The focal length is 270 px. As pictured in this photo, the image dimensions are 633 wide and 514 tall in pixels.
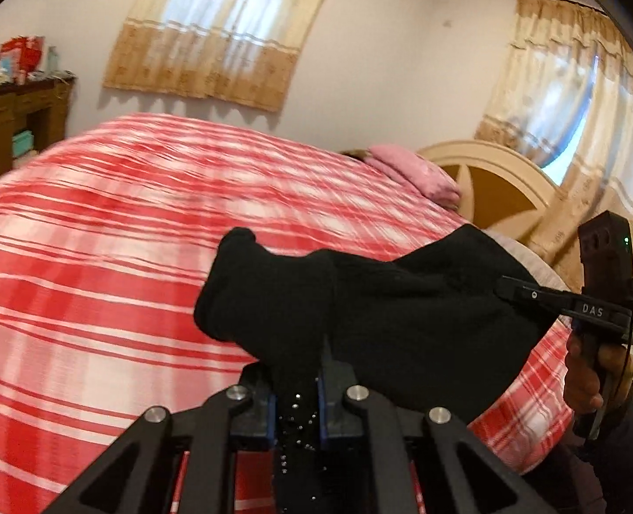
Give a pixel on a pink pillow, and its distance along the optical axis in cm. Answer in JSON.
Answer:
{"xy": [415, 180], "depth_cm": 135.0}

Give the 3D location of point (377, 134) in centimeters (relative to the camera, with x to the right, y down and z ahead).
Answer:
(61.5, -121.1, 241.2)

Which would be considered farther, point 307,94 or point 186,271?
point 307,94

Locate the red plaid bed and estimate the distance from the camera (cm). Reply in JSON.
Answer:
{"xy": [87, 254], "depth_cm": 20.6}

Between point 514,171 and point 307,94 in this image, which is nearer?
point 514,171

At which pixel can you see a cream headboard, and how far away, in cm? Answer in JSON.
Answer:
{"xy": [507, 180], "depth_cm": 121.4}

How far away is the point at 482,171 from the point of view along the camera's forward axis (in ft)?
4.52

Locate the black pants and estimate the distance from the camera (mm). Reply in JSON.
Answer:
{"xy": [385, 307], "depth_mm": 169}

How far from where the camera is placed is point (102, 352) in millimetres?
143

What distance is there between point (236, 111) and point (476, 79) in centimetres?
188.6

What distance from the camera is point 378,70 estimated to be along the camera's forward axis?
79.30 inches

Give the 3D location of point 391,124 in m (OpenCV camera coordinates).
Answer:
(0.709, -1.238, 2.222)

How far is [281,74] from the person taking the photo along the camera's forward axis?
1.79m

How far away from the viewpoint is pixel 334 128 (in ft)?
7.38

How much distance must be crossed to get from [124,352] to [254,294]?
0.442 ft

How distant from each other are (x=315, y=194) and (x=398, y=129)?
1939 mm

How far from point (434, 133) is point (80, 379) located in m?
2.23

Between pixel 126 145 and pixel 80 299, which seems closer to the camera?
pixel 80 299

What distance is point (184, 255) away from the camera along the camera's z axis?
28.4 cm

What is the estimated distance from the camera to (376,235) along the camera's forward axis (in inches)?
22.65

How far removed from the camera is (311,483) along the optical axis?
3.19 inches
